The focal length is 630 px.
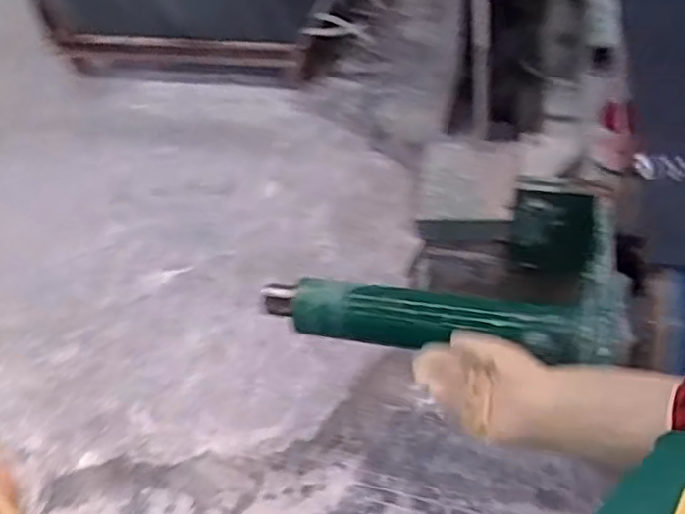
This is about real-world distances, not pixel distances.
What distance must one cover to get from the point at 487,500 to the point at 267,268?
957 millimetres

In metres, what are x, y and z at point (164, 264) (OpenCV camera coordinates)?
(-0.564, 0.023, 1.989)

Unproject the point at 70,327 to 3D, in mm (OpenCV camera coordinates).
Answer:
(-826, 213, 1905)

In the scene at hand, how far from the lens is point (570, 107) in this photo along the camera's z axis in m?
1.533

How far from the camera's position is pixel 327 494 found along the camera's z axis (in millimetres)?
1410

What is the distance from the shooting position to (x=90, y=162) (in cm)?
216.7

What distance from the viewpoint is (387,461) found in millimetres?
1432

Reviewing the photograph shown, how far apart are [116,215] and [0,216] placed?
359 millimetres

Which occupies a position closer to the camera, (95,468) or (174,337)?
(95,468)

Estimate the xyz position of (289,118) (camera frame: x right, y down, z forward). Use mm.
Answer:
(-215, -559, 2528)

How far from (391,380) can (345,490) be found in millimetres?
286

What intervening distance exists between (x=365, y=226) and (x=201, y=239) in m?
0.529

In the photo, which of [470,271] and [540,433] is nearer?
[540,433]

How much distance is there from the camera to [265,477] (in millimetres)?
1456

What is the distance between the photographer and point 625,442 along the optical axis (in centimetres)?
52.5

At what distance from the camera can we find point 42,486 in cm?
150.7

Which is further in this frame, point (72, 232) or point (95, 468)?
point (72, 232)

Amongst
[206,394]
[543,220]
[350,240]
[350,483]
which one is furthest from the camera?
[350,240]

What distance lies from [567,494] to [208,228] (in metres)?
1.325

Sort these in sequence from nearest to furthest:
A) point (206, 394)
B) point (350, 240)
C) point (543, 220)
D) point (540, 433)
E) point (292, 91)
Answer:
point (540, 433) < point (543, 220) < point (206, 394) < point (350, 240) < point (292, 91)

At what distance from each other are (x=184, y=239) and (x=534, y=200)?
1.340 metres

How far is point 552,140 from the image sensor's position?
58.73 inches

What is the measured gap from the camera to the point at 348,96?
8.759 feet
